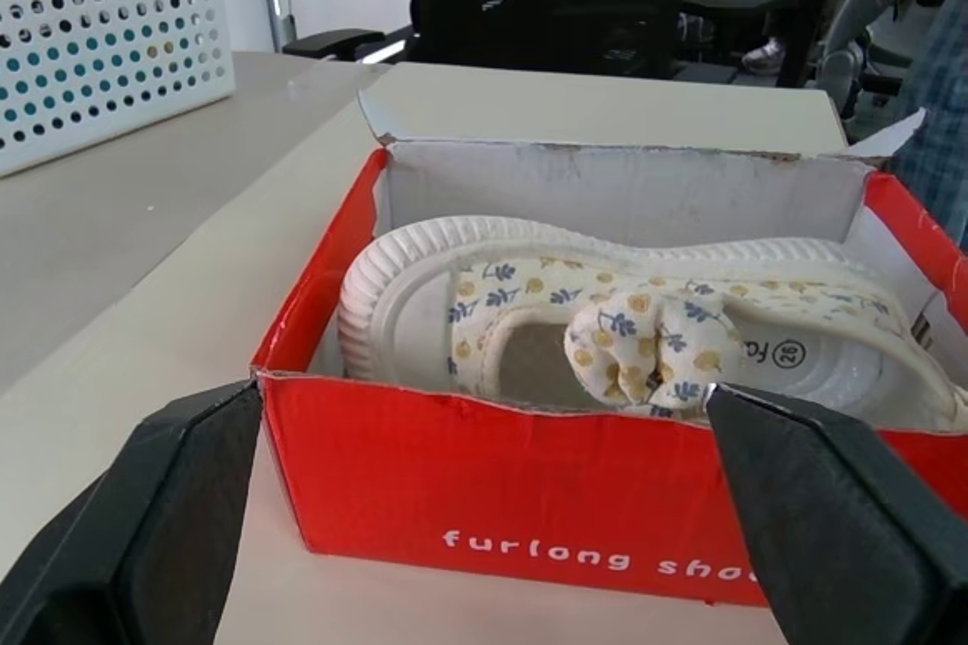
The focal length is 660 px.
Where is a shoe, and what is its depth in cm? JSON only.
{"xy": [525, 312], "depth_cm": 18.9}
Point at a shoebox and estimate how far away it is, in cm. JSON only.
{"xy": [414, 477], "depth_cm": 17.4}
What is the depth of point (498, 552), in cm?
19.1
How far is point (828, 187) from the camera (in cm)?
25.8
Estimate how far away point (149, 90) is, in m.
0.52
